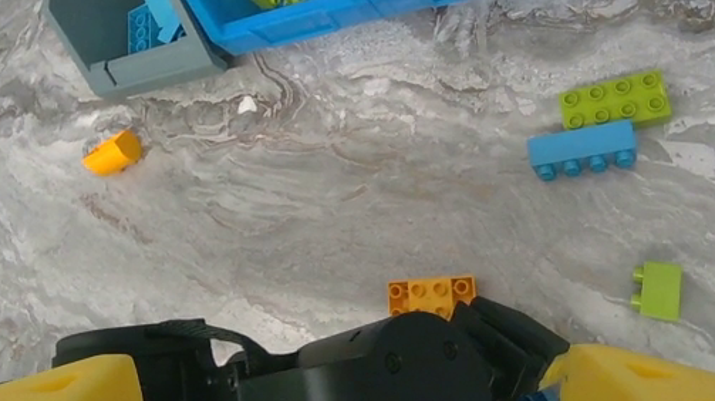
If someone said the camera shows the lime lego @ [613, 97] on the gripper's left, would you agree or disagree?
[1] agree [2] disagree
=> [2] disagree
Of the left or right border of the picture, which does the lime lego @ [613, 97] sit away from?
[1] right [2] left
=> [2] left
